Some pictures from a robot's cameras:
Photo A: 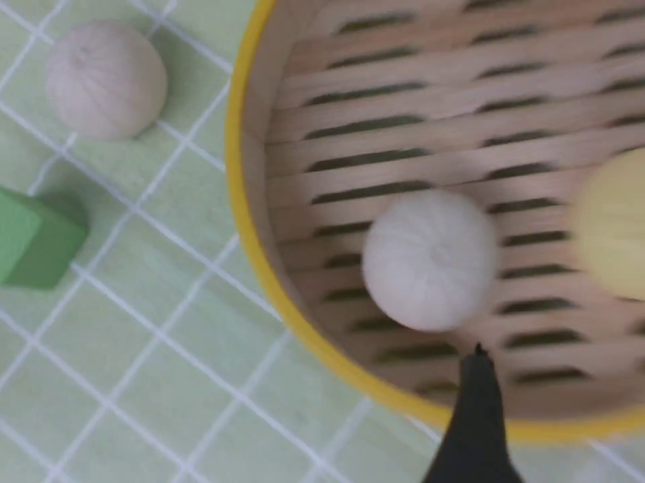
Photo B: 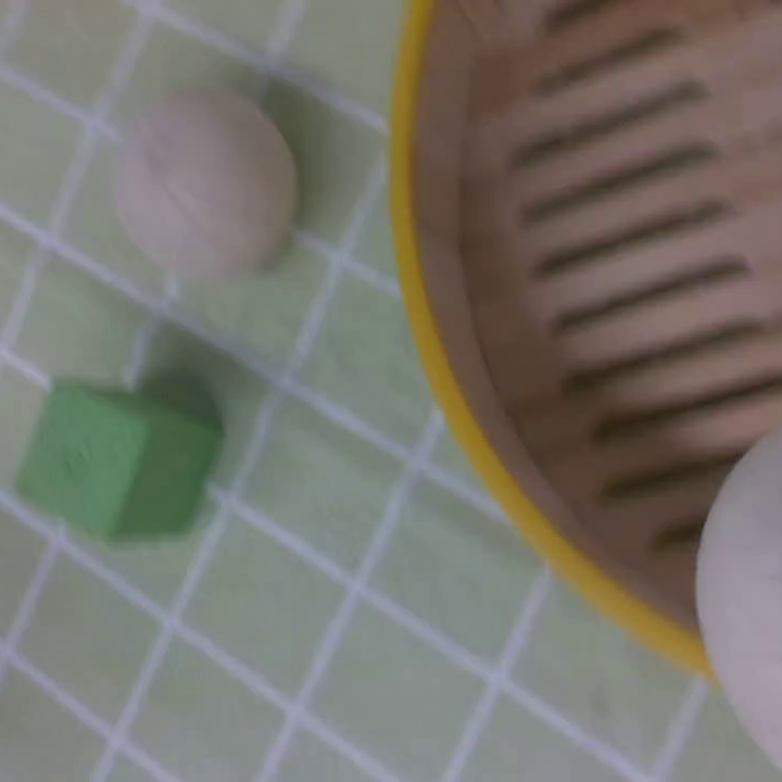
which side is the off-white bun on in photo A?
right
